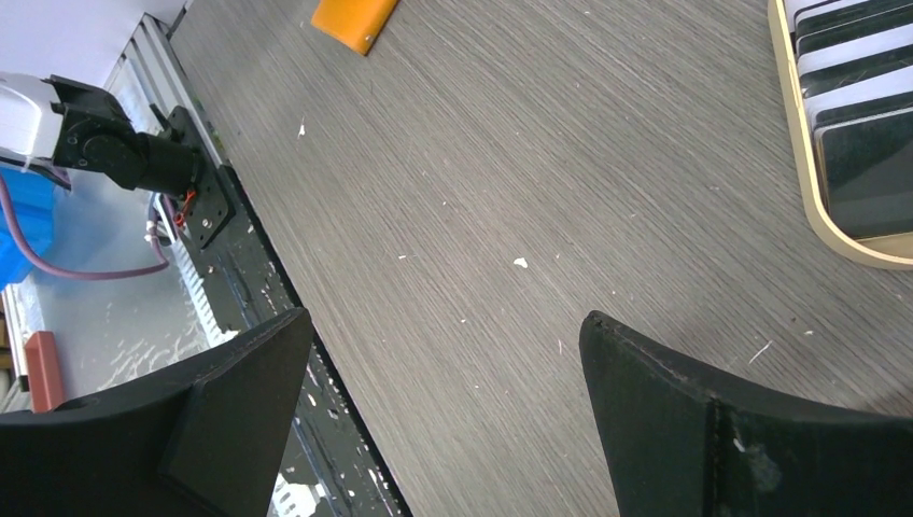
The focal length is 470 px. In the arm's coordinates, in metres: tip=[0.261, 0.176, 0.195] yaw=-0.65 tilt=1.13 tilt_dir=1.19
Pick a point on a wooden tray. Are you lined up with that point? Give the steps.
Wooden tray: pixel (883, 252)
Going straight down, the gripper lands at: (581, 335)
Error right in the picture ≈ 0.154 m
Error up in the picture ≈ 0.038 m
Picture right, in the arm's axes = (cos(yaw), sin(yaw)) = (cos(-0.65), sin(-0.65)) = (0.796, -0.605)
Picture up, in the arm's axes = (-sin(yaw), cos(yaw)) = (0.605, 0.796)
Move = error right · picture right + error up · picture up = 0.154 · (0.796, -0.605) + 0.038 · (0.605, 0.796) = (0.146, -0.063) m
Target = tip + move = (0.261, 0.176) + (0.146, -0.063) = (0.407, 0.113) m
Length of the move = √(0.146² + (-0.063)²) = 0.159 m
Lined up (within 0.02 m)? 0.159 ≥ 0.02, so no
